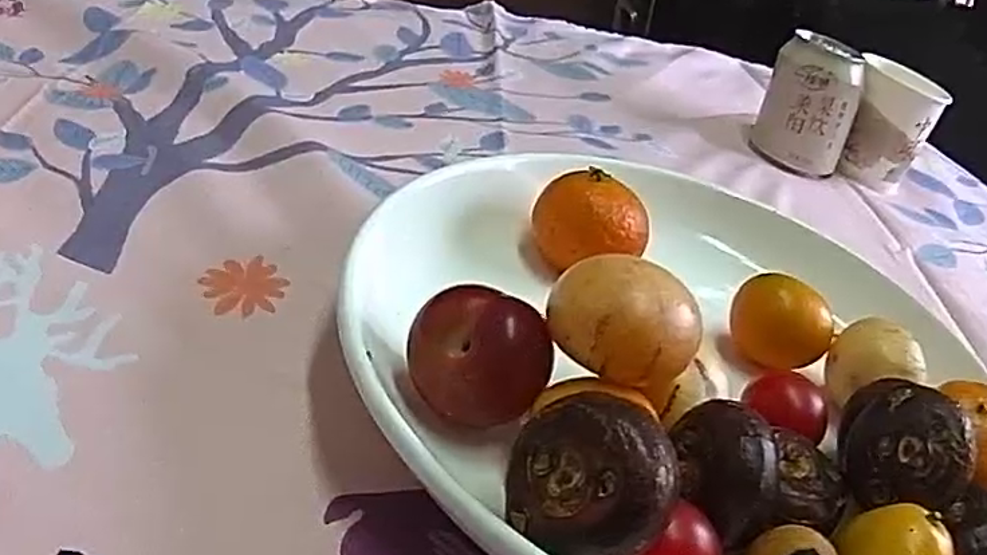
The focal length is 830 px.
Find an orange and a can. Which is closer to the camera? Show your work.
Orange: pixel (585, 211), depth ≈ 30.3 cm
Can: pixel (817, 83), depth ≈ 48.3 cm
Comparison: 30.3 < 48.3
Answer: orange
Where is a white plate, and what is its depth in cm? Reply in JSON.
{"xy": [459, 223], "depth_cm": 30.7}
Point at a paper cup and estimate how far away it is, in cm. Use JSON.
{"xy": [899, 107], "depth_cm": 48.6}
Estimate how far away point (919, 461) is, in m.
0.204
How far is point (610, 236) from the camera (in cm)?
30.3
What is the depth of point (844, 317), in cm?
32.8
